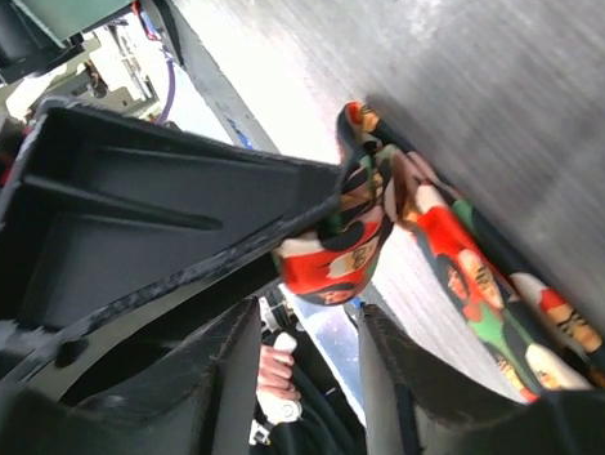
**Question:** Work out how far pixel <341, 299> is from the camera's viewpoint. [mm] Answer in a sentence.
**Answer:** The distance between the lens and pixel <341, 299> is 150 millimeters.

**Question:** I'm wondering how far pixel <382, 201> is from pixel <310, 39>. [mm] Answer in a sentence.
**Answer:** Pixel <310, 39> and pixel <382, 201> sit about 68 millimeters from each other.

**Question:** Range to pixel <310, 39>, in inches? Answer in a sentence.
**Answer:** In camera coordinates, pixel <310, 39> has a depth of 6.9 inches.

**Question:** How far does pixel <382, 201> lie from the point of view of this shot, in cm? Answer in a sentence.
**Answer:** The range from the camera to pixel <382, 201> is 14.6 centimeters.

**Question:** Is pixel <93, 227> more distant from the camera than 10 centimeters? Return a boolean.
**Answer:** True

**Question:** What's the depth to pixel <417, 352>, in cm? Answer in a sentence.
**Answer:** Relative to the camera, pixel <417, 352> sits at a depth of 10.0 centimeters.

